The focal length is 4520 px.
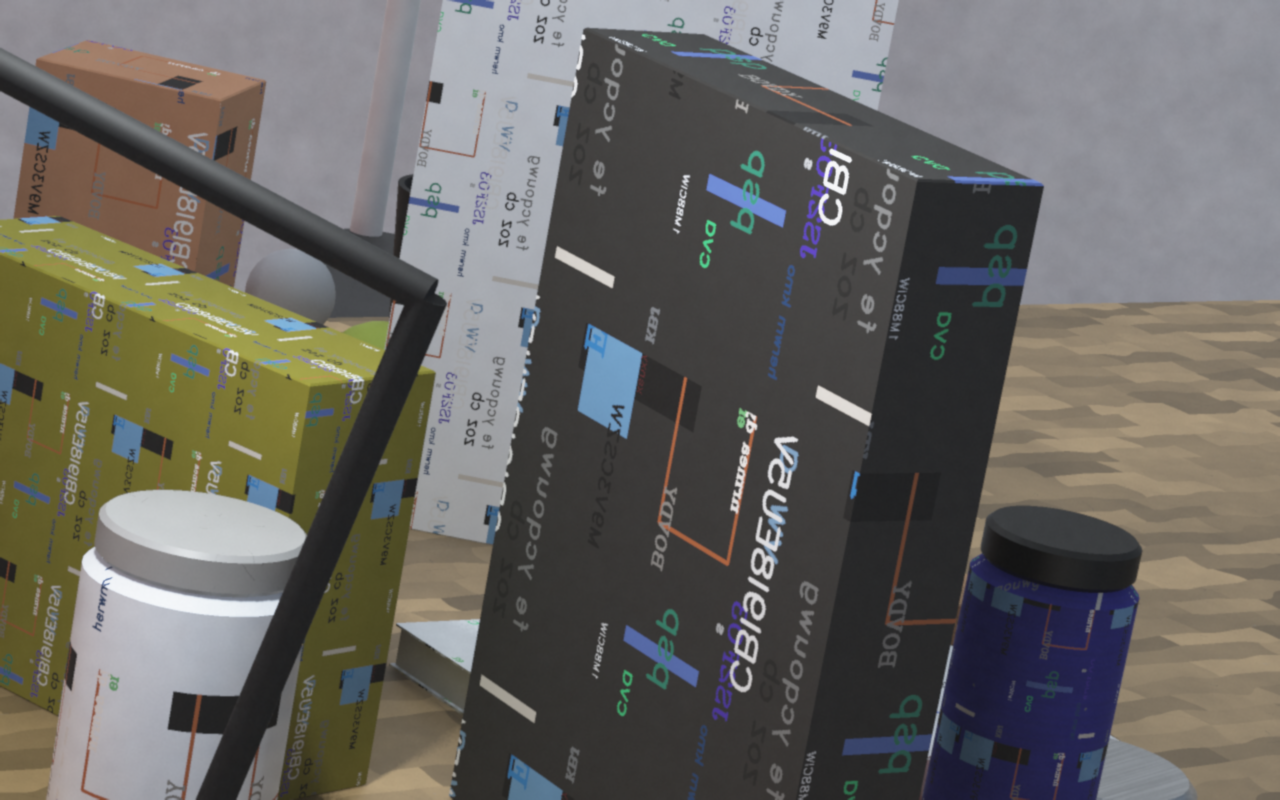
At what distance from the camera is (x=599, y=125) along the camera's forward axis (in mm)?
1624

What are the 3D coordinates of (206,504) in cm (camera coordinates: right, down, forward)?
(-15.2, 3.7, 158.3)

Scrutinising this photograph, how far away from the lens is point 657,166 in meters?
1.594

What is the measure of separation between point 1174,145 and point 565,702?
123.43 inches

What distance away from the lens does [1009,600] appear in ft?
5.412

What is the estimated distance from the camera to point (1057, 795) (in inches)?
65.57

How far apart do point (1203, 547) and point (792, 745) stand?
749mm

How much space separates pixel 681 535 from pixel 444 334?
0.446 m

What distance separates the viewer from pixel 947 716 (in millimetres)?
1678

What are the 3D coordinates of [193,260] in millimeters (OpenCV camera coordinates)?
(-205, -64, 2075)

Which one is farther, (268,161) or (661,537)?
(268,161)

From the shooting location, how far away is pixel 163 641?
5.029ft

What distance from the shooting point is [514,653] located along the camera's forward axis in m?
1.671

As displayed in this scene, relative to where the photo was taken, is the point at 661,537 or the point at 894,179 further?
the point at 661,537

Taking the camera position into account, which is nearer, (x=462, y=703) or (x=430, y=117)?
(x=462, y=703)

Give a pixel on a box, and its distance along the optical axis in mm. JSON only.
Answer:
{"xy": [741, 440], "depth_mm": 1553}

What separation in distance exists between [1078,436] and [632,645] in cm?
84.1

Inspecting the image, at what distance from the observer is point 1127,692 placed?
198.7 cm
